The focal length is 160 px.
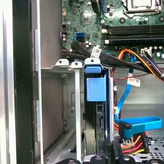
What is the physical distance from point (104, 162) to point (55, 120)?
0.611 ft

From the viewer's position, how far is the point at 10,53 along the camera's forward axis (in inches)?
14.58

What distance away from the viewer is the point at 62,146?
0.243 m

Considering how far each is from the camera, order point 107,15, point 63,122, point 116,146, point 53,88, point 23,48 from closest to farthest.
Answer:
point 116,146, point 23,48, point 53,88, point 107,15, point 63,122

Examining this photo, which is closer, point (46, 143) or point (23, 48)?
point (23, 48)

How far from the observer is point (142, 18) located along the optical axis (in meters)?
0.298

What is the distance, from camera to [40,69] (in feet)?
0.593

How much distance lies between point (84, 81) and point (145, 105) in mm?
192

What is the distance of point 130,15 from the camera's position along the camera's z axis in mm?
306

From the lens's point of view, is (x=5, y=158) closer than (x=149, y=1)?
No

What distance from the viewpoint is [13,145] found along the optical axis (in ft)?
1.222

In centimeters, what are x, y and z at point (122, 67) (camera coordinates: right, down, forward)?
(6.5, -2.3, 26.1)

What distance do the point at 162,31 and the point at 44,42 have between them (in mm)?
211

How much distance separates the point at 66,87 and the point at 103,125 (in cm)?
17.3

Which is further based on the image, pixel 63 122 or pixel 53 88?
pixel 63 122

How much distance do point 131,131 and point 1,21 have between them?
356 mm

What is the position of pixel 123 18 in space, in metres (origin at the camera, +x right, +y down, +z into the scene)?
(0.081, -0.122, 0.306)

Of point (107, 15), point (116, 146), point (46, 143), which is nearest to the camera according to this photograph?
point (116, 146)

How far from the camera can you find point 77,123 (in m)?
0.186

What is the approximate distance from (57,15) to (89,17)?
6.1cm

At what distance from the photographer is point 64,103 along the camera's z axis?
0.344 meters

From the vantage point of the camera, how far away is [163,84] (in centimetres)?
31.4

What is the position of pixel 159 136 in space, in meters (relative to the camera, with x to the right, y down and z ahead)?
(0.153, 0.108, 0.306)
